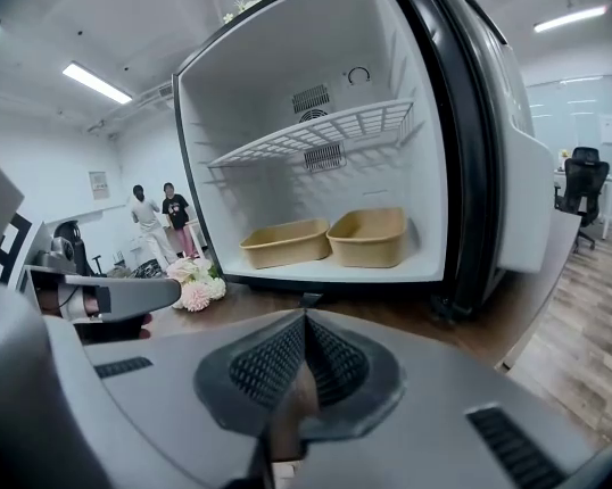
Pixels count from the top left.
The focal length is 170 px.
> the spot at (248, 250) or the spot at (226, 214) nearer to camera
the spot at (248, 250)
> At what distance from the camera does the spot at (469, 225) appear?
5.0 inches
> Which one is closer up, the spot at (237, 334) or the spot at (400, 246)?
the spot at (237, 334)
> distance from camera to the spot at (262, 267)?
12.2 inches
